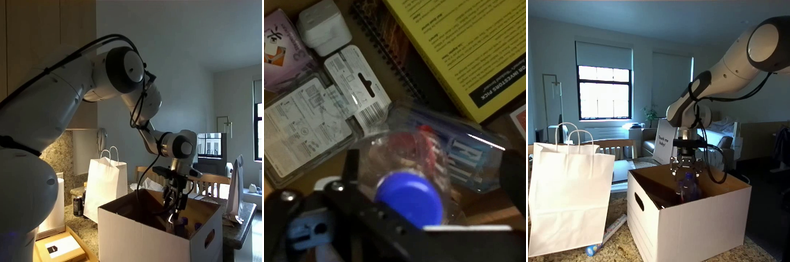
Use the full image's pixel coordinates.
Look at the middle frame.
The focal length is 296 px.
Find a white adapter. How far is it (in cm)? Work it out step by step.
Pixel: (324, 26)
Edge pixels: (311, 6), (335, 51)
Apparent span = √((335 − 311)² + (51 − 6)²) = 51 px
Physical span ≈ 5.7 cm
Distance = focal length × physical span ÷ apparent span = 296 × 5.7 ÷ 51 = 33.1 cm
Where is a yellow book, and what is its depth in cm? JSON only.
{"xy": [478, 42], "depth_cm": 32.9}
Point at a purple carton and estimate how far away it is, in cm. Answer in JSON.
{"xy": [273, 50], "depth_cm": 31.0}
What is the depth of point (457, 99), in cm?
34.0
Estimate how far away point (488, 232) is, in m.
0.10
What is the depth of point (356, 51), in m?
0.35
